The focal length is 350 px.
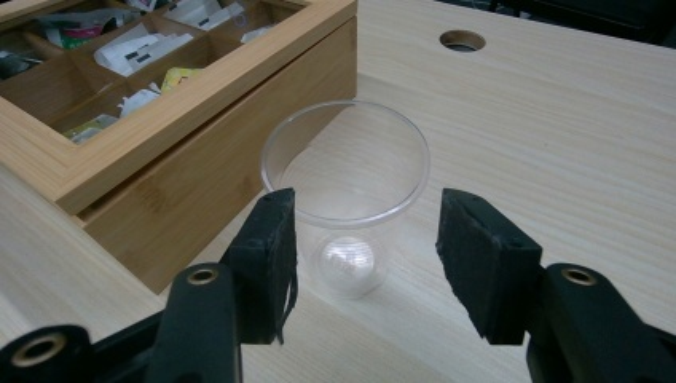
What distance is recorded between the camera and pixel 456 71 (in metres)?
0.346

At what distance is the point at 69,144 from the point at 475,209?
0.562 ft

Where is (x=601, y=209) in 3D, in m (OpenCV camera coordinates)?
(0.179, 0.013, 0.233)

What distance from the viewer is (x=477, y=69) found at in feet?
1.135

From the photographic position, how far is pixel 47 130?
0.529ft

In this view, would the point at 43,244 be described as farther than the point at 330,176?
Yes

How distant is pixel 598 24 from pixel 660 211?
0.912 meters

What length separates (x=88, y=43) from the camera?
24.9 cm

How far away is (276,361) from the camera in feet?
0.591

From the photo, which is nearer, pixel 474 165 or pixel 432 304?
pixel 432 304

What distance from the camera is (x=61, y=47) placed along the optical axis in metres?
0.246

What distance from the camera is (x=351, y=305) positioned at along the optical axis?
19.8 centimetres

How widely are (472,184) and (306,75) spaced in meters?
0.142

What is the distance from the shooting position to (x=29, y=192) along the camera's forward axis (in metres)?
0.261

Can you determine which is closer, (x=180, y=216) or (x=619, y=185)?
(x=180, y=216)

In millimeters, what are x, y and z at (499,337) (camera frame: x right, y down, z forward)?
(36, 32, 75)

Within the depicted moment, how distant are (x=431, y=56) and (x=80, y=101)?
0.321 m

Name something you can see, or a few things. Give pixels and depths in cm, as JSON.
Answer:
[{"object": "cup", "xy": [346, 173], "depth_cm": 18.0}]
